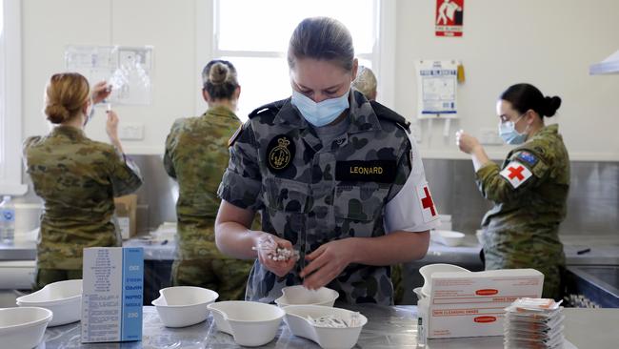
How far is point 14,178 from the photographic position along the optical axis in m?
3.89

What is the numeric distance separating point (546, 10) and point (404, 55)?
941 millimetres

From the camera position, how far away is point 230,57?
3.97 meters

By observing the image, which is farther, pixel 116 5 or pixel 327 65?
pixel 116 5

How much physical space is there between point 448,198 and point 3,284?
258 centimetres

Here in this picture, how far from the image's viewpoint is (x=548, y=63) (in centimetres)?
398

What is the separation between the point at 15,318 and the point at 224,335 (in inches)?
18.9

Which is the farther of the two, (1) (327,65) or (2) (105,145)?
(2) (105,145)

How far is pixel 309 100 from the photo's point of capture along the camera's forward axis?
1.72m

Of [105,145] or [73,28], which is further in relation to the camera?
[73,28]

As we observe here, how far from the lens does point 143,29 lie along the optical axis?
3873 millimetres

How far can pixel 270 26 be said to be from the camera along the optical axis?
3994 millimetres

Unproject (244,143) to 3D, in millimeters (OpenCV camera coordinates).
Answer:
(-183, -87, 1771)

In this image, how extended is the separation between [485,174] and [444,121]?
0.98m

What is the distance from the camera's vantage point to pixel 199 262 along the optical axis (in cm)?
293

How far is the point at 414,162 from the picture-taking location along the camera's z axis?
5.76 ft

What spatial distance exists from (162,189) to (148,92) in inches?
23.9

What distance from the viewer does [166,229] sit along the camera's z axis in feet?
12.0

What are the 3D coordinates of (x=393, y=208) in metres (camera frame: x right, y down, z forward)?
(0.24, 0.09, 1.77)

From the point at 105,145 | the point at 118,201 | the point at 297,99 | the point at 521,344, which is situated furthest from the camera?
the point at 118,201

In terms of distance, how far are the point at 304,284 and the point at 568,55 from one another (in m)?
3.05

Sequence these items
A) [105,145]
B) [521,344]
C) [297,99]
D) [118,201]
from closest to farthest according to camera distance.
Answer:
[521,344]
[297,99]
[105,145]
[118,201]

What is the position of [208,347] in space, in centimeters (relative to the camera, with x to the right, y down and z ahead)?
(-23, 39, 142)
